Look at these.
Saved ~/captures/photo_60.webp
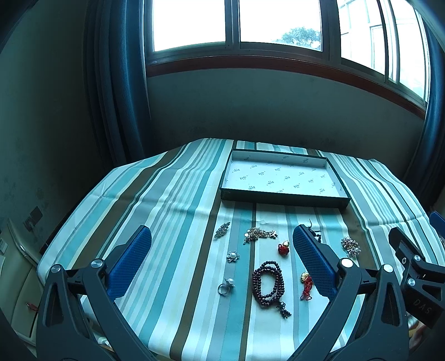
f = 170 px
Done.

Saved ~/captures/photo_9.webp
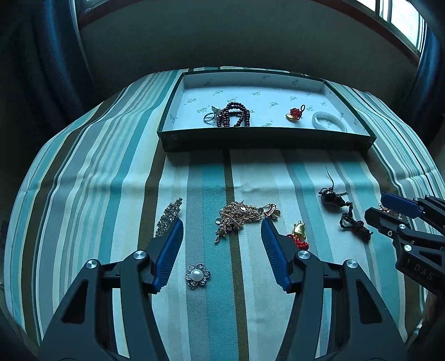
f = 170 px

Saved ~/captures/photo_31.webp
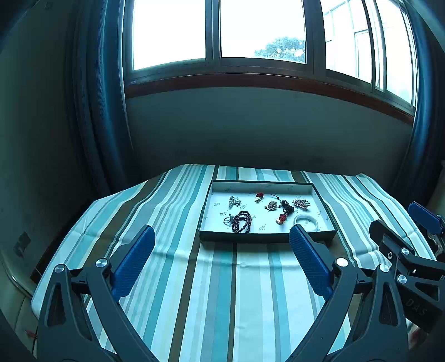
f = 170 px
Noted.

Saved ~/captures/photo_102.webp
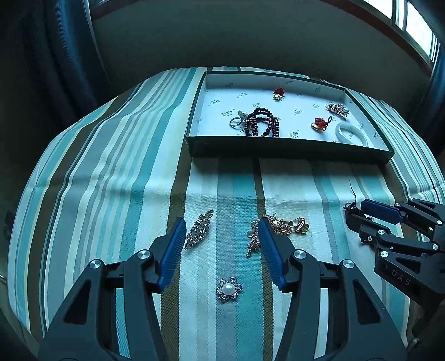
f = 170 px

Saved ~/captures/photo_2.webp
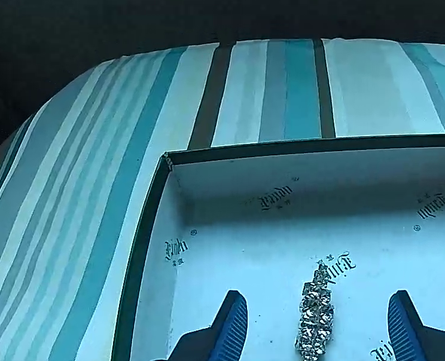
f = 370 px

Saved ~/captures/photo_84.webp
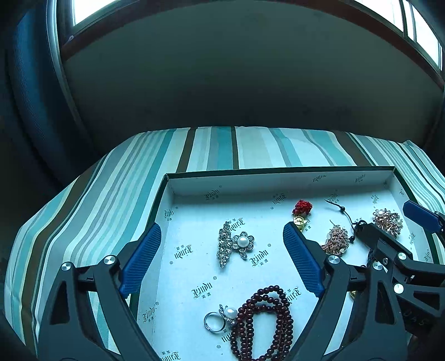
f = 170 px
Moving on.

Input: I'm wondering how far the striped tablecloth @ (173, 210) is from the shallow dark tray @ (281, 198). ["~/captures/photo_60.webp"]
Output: 0.247 m.
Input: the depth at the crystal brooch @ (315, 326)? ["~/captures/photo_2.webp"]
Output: 0.129 m.
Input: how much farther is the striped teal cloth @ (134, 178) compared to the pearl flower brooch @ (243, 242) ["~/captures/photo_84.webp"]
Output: 0.110 m.
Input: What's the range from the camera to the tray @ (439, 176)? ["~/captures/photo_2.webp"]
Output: 0.152 m.
